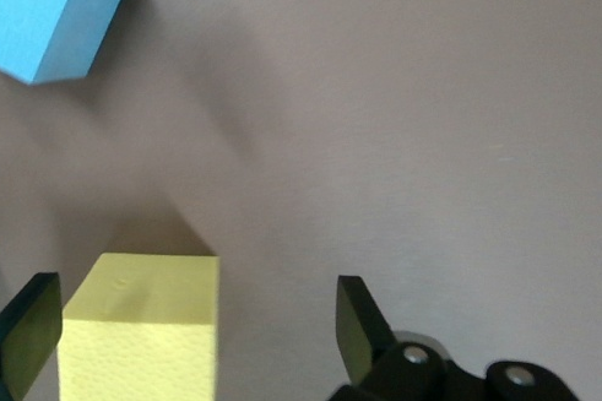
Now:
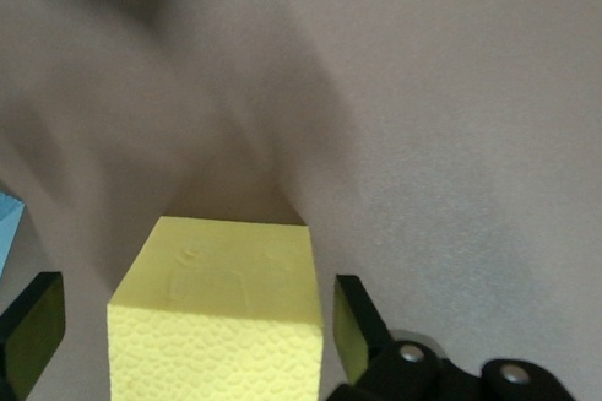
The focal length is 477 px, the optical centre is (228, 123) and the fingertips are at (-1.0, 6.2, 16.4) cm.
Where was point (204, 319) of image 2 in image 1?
[129, 326]
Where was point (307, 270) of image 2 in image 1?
[210, 288]
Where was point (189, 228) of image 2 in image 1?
[123, 261]
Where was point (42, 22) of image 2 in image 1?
[7, 104]
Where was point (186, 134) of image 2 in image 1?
[120, 188]
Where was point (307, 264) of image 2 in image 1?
[211, 284]
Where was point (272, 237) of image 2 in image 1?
[186, 265]
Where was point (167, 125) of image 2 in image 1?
[105, 182]
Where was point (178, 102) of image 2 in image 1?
[113, 164]
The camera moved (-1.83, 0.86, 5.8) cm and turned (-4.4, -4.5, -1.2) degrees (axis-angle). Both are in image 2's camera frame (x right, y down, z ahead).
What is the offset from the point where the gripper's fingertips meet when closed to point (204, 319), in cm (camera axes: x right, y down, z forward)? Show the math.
In image 1: (129, 326)
Lens distortion: small
Corrected for the turn = (129, 326) rotated by (4.4, 4.5, 1.2) degrees = (166, 280)
Disparity in y = 280 - 319 = -39 px
Pixels from centre = 280 - 123 = 157 px
Depth = (focal length · move down - pixels from centre · move ahead) / disparity = (477 · 0.86 - 157 · 5.8) / (-39) = (410.22 - 910.6) / (-39) = -500.38 / (-39) = 12.8 cm
Right of the camera = (x - centre x) · depth / focal length = (204 - 228) · 12.8 / 477 = -0.6 cm
Down from the camera = (y - centre y) · depth / focal length = (319 - 123) · 12.8 / 477 = 5.3 cm
Offset = (right, down, depth) - fingertips = (-0.6, 5.3, 12.8) - (-1.0, 6.2, 16.4) = (0.4, -0.9, -3.6) cm
Between the fingers? maybe
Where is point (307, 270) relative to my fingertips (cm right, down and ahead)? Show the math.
In image 1: (210, 288)
Lens distortion: small
Corrected for the turn = (210, 288) rotated by (4.4, 4.5, 1.2) degrees = (244, 248)
Disparity in x = 244 - 307 = -63 px
Pixels from centre = 244 - 228 = 16 px
Depth = (focal length · move right - pixels from centre · move ahead) / disparity = (477 · (-1.83) - 16 · 5.8) / (-63) = (-872.91 - 92.8) / (-63) = -965.71 / (-63) = 15.3 cm
Right of the camera = (x - centre x) · depth / focal length = (307 - 228) · 15.3 / 477 = 2.5 cm
Down from the camera = (y - centre y) · depth / focal length = (270 - 123) · 15.3 / 477 = 4.7 cm
Offset = (right, down, depth) - fingertips = (2.5, 4.7, 15.3) - (-1.0, 6.2, 16.4) = (3.5, -1.5, -1.1) cm
Between the fingers? maybe
